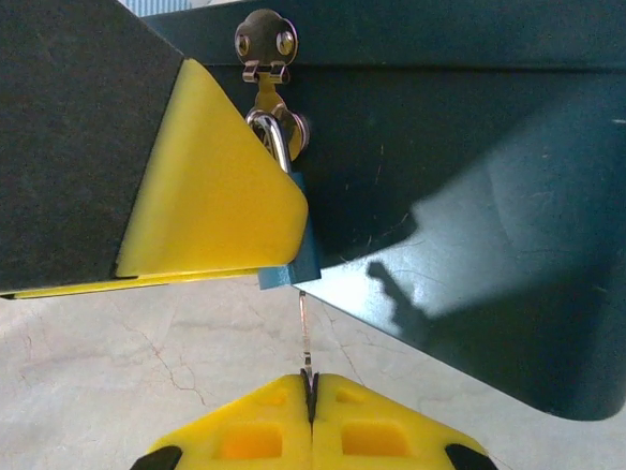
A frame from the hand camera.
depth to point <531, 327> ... 0.072m
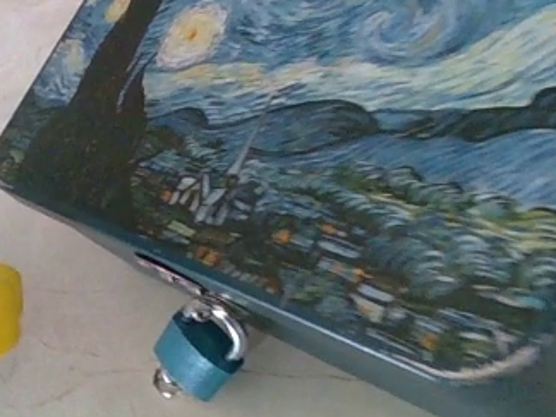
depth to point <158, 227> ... 0.161m
